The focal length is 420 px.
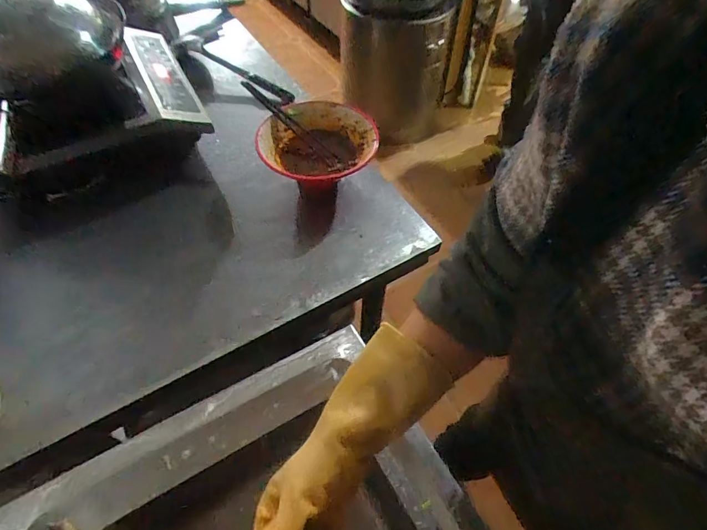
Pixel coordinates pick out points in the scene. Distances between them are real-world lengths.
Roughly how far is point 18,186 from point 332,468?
69.1 centimetres

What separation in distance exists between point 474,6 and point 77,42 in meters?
1.721

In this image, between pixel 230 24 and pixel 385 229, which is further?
pixel 230 24

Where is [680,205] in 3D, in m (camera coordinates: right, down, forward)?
(0.149, -0.027, 0.193)

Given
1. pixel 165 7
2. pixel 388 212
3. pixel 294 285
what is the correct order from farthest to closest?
pixel 165 7, pixel 388 212, pixel 294 285

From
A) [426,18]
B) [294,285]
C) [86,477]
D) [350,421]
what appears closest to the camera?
[350,421]

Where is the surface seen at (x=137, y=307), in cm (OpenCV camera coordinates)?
(-29.9, 5.9, 58.8)

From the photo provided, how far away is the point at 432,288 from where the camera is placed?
43.3 cm

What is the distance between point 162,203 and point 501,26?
2.045m

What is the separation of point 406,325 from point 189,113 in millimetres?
546

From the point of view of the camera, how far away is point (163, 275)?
1.996ft

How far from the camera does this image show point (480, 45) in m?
2.059

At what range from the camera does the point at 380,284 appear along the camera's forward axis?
653mm

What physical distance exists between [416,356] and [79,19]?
749mm

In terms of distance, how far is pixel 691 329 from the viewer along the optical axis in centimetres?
17.6

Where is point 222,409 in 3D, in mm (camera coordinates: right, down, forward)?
(-167, 184, 537)

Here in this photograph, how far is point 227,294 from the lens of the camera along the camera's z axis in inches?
24.02

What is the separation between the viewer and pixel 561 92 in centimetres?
22.5

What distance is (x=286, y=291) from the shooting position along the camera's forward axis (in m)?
0.626

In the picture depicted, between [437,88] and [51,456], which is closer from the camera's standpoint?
[51,456]

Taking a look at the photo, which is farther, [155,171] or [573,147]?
[155,171]

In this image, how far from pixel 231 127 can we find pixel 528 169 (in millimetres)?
685

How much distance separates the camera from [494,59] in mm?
2185
